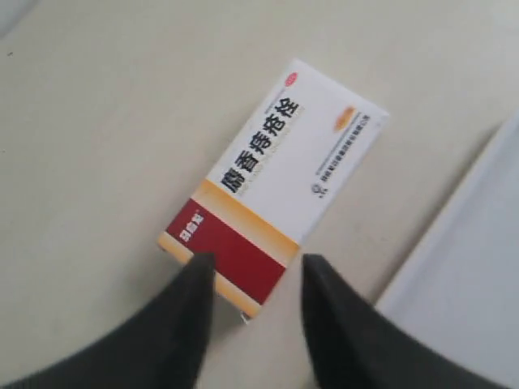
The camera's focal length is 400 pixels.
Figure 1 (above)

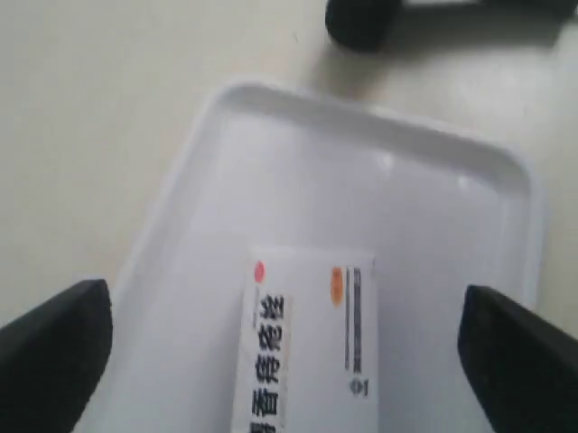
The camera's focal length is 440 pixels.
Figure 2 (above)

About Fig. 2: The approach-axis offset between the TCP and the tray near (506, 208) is 116 mm.
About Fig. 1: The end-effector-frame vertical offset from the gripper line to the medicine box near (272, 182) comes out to 5 mm up.
